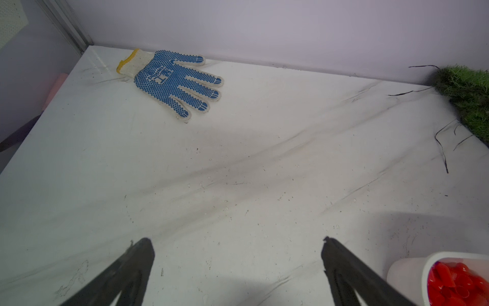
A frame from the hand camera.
distance gripper fingertips→the blue dotted glove at pixel (172, 79)? 36.1 centimeters
